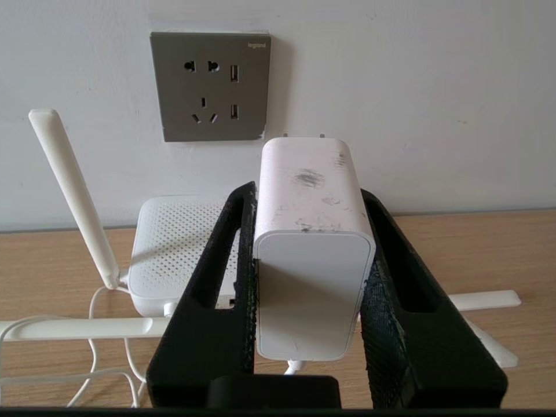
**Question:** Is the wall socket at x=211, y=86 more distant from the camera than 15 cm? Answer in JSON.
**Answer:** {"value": true}

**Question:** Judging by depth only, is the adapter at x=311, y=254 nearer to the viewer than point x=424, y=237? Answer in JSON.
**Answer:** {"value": true}

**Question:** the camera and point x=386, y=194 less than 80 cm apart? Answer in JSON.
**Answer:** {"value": true}

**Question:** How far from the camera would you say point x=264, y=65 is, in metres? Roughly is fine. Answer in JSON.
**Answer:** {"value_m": 0.28}

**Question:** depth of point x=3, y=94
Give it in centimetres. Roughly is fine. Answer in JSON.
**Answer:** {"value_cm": 28}

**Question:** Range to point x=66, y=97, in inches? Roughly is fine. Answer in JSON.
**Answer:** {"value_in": 11}

